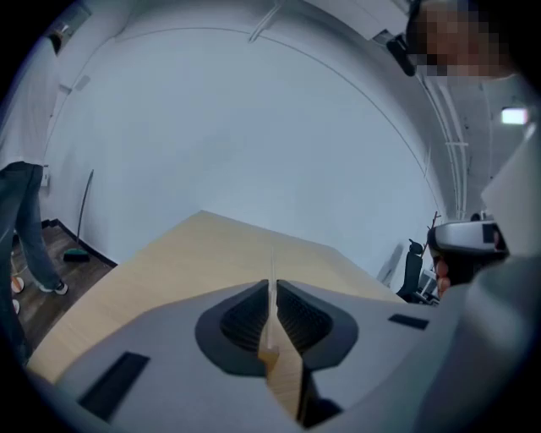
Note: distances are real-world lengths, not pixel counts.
> what is distance between the point at x=247, y=203 and the point at x=347, y=134
Roughly is fine.
88 centimeters
> what is distance between the point at x=385, y=197 and the point at x=255, y=181
Roughly is fine.
123 centimeters
> what is distance between the point at x=281, y=185 and the point at x=272, y=211
Roughly is fine.
17 centimeters
> checking depth order, the point at x=363, y=141 or the point at x=385, y=197 nearer the camera?
The point at x=363, y=141
> How far into the scene is the point at x=281, y=185, counting from the camera? Roughly is fine.
76 centimeters
> Tell me the distance from the viewpoint to the point at x=272, y=211. Roughly is fine.
79 centimeters
